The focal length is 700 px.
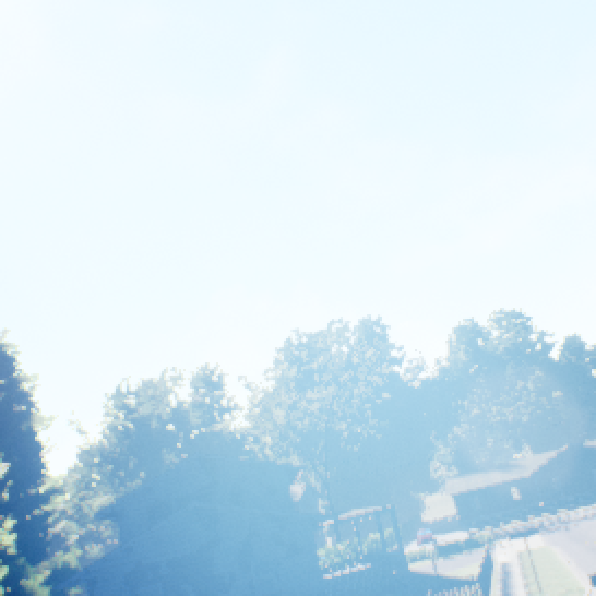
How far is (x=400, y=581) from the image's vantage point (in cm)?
3908

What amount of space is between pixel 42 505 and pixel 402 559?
33.9 metres

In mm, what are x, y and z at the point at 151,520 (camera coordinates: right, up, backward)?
(-8427, -13323, -41864)

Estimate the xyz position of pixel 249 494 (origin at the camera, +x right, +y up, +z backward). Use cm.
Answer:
(-271, -1211, -4262)

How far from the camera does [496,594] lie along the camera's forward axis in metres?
26.2

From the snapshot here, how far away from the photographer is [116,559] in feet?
104

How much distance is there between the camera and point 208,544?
32.2 m

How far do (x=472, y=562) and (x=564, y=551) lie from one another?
25.7 feet

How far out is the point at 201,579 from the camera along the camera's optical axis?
31649 millimetres

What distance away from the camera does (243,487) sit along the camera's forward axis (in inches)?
1682

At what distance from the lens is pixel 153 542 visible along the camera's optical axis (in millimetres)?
32100

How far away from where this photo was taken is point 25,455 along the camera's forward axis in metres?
56.8

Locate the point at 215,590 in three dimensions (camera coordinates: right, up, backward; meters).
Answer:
(-3.58, -13.29, -31.52)

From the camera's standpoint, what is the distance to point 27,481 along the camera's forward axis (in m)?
56.7
